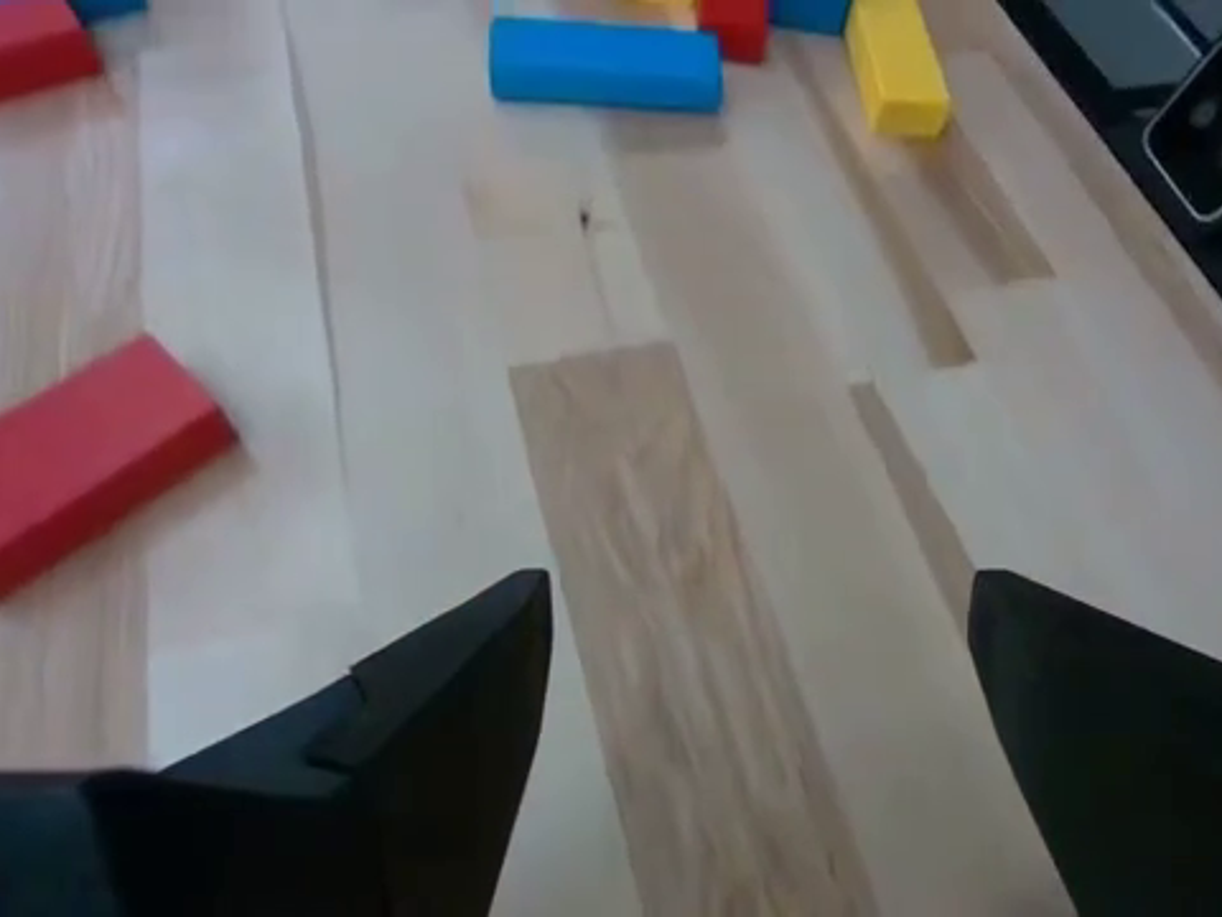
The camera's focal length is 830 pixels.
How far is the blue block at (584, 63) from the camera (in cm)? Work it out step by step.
Physical size ≈ 7.4 cm
Endpoints: (490, 57), (722, 72)
Size in pixels = sqrt((722 - 490)^2 + (72 - 57)^2) = 232 px
Depth = focal length * physical size / size in pixels = 830 * 7.4 / 232 = 26.5 cm
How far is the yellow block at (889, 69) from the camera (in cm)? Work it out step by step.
Physical size ≈ 2.8 cm
Endpoints: (855, 80), (936, 56)
Size in pixels = sqrt((936 - 855)^2 + (80 - 56)^2) = 84 px
Depth = focal length * physical size / size in pixels = 830 * 2.8 / 84 = 27.7 cm
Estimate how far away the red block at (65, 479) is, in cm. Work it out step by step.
Physical size ≈ 3.3 cm
Endpoints: (18, 406), (100, 533)
Size in pixels = sqrt((100 - 18)^2 + (533 - 406)^2) = 151 px
Depth = focal length * physical size / size in pixels = 830 * 3.3 / 151 = 18.1 cm
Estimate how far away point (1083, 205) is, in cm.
28.2
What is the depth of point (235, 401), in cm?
20.3
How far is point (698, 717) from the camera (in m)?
0.18
